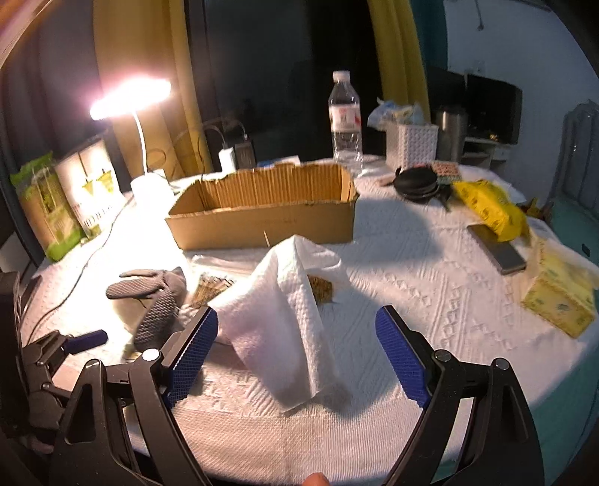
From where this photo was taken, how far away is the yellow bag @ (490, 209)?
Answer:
About 0.26 m
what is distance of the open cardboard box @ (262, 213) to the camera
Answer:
About 0.27 m
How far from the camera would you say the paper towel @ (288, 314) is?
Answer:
About 0.18 m
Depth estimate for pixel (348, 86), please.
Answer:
About 0.36 m
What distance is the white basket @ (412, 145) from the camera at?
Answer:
About 0.41 m
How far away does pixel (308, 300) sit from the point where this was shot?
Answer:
About 0.18 m
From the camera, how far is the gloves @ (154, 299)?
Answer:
About 0.19 m
